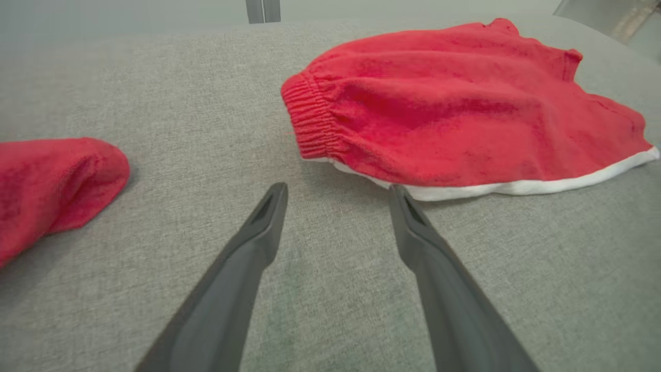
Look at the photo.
Input: In this picture, how far from the camera is the garment at x=465, y=119? Answer in centimeters. Roughly is fine. Digits only.
Output: 15
Input: In this picture, how far from the camera is pixel x=62, y=91? Answer in centimeters. Roughly is fine. Digits only.
Output: 20
Input: In this picture, how far from the camera is pixel x=607, y=291? Answer in centimeters. Roughly is fine. Digits only.
Output: 14
